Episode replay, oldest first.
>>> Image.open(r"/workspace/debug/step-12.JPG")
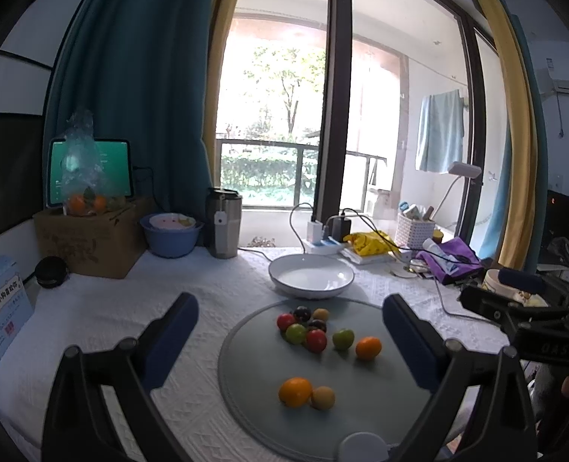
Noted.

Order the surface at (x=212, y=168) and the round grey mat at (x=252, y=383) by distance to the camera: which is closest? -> round grey mat at (x=252, y=383)
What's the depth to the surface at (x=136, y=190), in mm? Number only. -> 553
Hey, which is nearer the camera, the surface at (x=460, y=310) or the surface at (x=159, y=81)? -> surface at (x=460, y=310)
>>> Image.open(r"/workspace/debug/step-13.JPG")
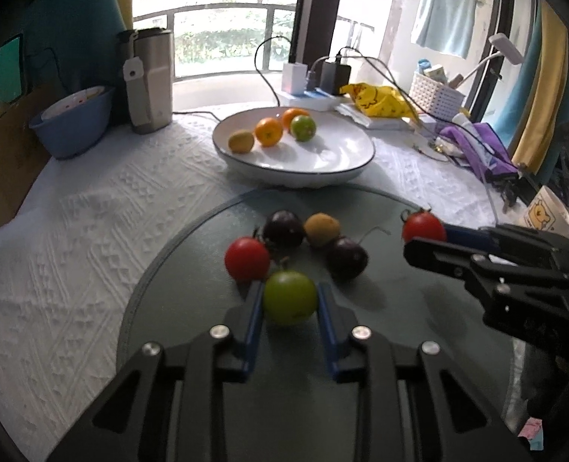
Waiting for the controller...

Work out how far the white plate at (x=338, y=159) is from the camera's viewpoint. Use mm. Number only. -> 245
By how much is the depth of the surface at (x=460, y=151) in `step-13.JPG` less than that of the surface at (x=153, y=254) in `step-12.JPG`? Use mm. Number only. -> 206
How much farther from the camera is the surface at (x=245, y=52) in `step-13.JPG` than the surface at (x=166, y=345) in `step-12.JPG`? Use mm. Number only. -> 1312
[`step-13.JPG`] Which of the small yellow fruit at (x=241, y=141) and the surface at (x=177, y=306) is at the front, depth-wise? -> surface at (x=177, y=306)
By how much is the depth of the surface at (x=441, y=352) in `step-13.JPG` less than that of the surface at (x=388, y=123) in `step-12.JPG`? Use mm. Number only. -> 1951
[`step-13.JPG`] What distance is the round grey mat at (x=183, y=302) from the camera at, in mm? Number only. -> 130
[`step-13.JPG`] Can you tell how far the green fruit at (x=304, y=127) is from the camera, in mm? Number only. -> 248
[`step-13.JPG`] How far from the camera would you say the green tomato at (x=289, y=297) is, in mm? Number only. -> 107
